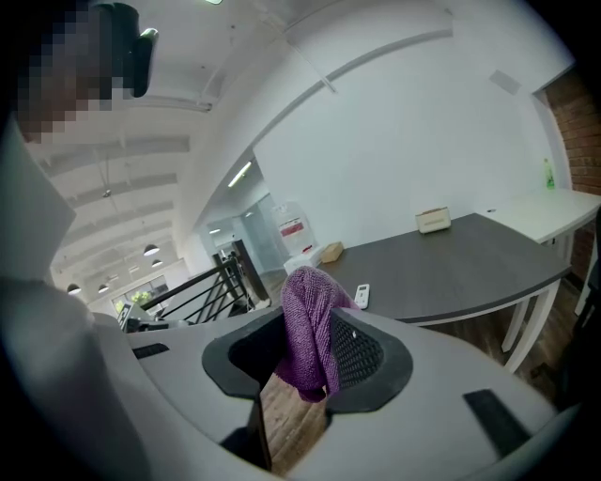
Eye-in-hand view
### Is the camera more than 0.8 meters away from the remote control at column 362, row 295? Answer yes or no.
no

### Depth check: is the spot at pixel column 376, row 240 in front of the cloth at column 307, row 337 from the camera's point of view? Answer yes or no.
no

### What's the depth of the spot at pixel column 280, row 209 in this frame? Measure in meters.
1.122 meters

